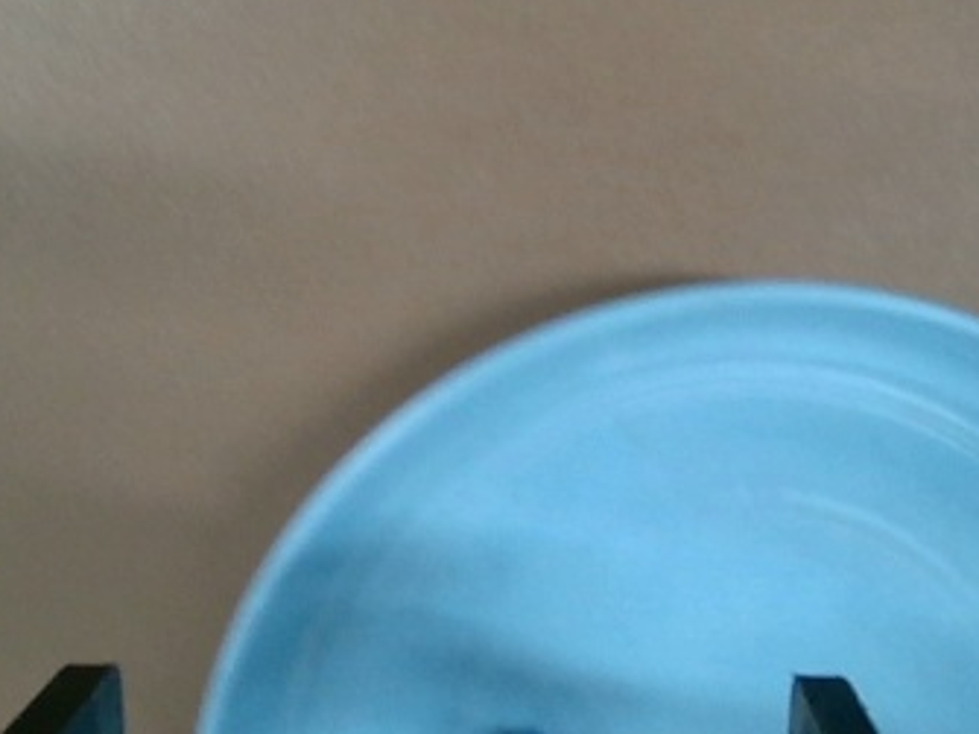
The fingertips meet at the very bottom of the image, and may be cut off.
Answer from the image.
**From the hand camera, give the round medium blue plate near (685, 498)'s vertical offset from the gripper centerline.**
up by 2.2 cm

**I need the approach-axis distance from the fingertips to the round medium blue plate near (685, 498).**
4.4 cm

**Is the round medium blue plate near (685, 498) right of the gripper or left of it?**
right

